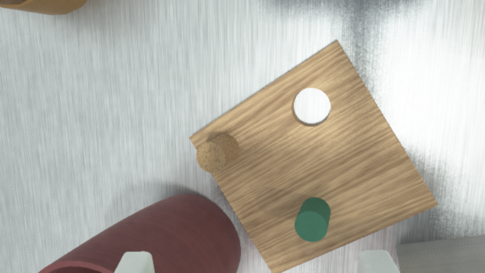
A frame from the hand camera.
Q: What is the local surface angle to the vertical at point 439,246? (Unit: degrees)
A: 0
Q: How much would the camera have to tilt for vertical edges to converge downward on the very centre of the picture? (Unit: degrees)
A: 21
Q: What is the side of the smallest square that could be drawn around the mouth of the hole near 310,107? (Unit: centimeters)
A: 2.6
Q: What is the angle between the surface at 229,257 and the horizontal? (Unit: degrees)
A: 85
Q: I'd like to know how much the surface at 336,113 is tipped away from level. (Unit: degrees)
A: 0
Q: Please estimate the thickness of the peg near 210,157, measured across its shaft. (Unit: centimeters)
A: 2.1
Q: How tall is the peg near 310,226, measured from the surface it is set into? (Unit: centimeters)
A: 2.6
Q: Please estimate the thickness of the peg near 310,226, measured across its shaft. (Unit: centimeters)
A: 2.1
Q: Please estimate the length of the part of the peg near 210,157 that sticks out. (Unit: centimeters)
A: 2.9
